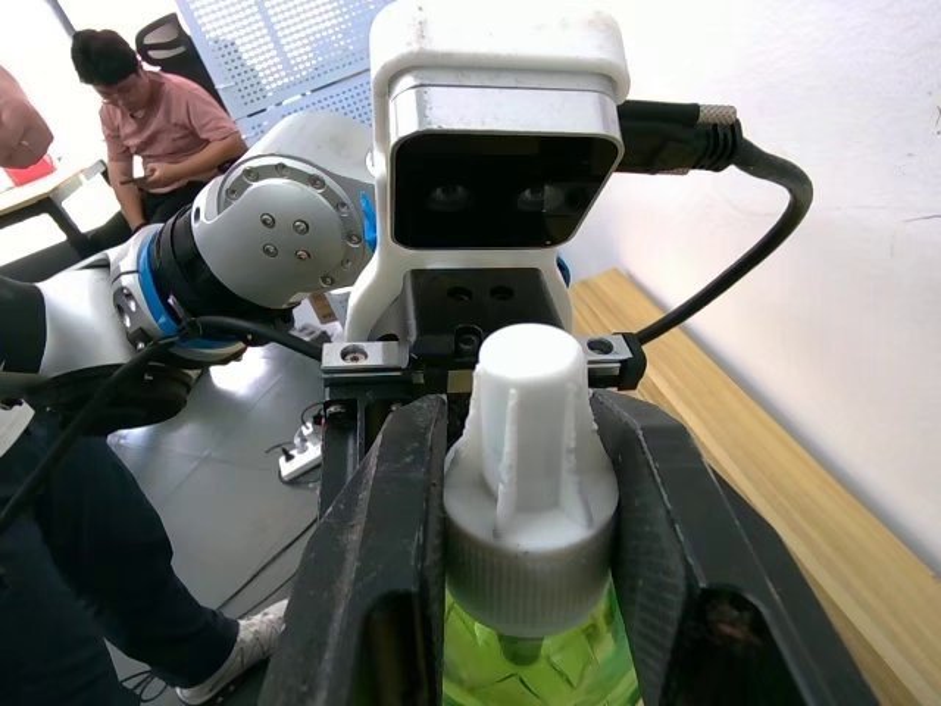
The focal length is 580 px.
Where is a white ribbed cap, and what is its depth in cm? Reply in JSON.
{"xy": [527, 440], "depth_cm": 7.3}
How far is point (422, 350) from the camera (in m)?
0.129
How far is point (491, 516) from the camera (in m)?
0.077
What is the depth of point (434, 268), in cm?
14.6
